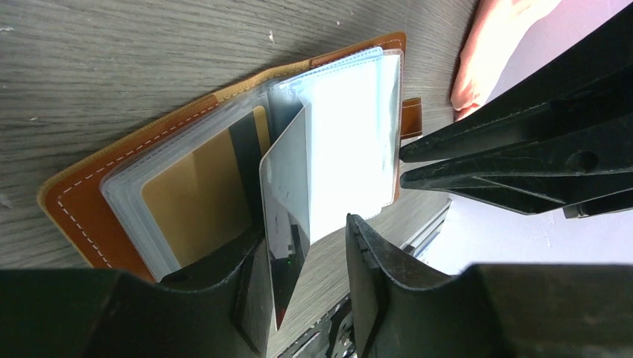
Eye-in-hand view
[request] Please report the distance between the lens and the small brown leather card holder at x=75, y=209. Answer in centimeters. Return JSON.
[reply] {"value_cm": 8.5}
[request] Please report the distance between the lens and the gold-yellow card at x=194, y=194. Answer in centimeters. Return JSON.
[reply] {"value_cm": 10.6}
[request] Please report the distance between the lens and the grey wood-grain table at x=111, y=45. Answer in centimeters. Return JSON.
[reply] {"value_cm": 8.2}
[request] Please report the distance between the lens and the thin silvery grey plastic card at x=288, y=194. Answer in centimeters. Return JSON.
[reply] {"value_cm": 13.6}
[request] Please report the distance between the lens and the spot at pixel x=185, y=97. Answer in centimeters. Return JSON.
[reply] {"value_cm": 10.4}
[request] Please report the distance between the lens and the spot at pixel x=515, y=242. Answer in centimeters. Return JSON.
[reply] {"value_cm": 57.3}
